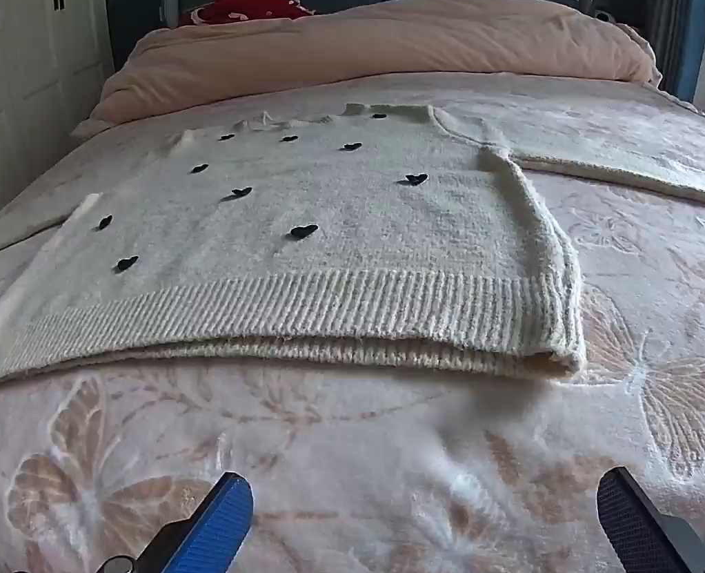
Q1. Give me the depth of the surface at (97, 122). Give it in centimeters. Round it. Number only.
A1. 93

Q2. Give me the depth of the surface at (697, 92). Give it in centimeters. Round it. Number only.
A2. 131

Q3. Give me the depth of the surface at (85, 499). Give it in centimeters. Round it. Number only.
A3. 16

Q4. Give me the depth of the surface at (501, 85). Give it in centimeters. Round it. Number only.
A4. 86

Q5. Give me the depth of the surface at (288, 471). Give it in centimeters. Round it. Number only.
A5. 17

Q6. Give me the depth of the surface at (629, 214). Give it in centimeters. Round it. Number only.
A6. 32

